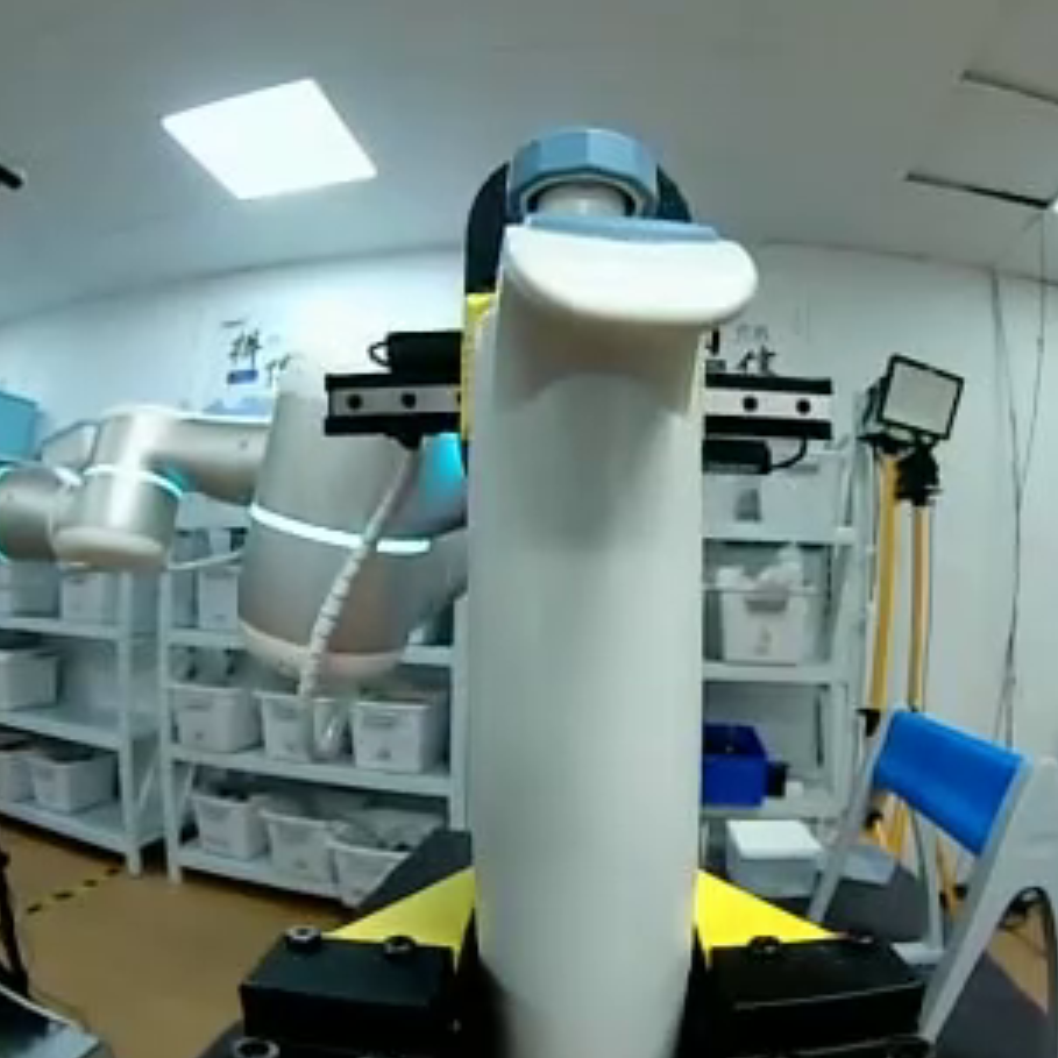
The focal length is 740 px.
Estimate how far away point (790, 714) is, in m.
2.646
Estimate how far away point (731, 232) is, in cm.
266.4
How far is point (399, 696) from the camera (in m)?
2.601
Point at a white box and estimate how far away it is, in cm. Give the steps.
Position in the image: (399, 731)
Edge pixels: (354, 735), (445, 735)
Apparent size = 445 − 354 = 91 px
True size ≈ 30.3 cm
Distance from the camera = focal length × true size / apparent size = 740 × 30.3 / 91 = 246.4 cm
